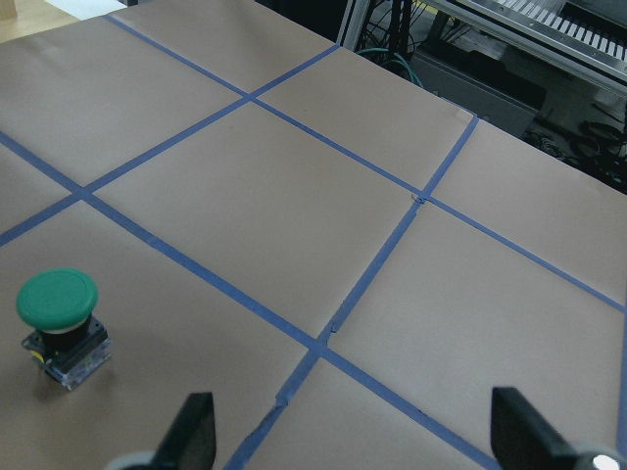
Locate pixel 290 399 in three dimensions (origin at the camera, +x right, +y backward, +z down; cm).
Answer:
(-1.7, -31.6, 11.4)

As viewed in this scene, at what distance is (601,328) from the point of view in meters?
0.437

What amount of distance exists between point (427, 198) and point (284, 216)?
0.172m

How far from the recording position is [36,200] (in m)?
0.373

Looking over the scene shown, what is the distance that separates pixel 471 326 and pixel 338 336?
126mm

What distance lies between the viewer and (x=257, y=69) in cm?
59.7

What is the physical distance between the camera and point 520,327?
16.27 inches

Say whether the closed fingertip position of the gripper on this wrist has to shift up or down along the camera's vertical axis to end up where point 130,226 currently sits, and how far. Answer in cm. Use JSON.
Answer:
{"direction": "up", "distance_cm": 6.5}

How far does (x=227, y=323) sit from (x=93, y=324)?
0.318 ft

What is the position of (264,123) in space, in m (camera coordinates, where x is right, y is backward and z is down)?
(-0.059, -0.522, -0.127)

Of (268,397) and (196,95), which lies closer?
(268,397)

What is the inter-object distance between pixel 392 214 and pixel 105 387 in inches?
11.96

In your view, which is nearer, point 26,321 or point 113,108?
point 26,321

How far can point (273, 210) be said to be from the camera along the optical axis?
434 mm

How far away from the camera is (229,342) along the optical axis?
0.333m

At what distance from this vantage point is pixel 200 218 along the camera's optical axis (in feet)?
1.325

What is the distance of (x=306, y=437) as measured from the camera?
0.990 ft

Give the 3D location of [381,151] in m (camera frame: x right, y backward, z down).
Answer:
(0.079, -0.544, -0.100)

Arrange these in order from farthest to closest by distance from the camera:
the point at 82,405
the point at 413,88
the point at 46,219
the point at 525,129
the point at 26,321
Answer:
the point at 525,129 > the point at 413,88 > the point at 46,219 > the point at 82,405 > the point at 26,321

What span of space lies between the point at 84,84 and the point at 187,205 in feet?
0.672

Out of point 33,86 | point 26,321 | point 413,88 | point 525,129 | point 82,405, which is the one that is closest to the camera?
point 26,321

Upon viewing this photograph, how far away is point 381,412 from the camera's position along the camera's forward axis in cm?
32.6

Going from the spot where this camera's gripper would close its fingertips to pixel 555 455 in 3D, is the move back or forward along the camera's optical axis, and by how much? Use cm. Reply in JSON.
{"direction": "back", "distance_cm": 5.2}

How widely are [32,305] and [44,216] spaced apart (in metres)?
0.156

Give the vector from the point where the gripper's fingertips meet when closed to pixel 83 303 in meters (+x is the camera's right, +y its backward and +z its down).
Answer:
(-0.135, -0.083, -0.021)

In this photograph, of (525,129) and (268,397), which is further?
(525,129)

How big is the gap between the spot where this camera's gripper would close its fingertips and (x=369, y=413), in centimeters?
17.9
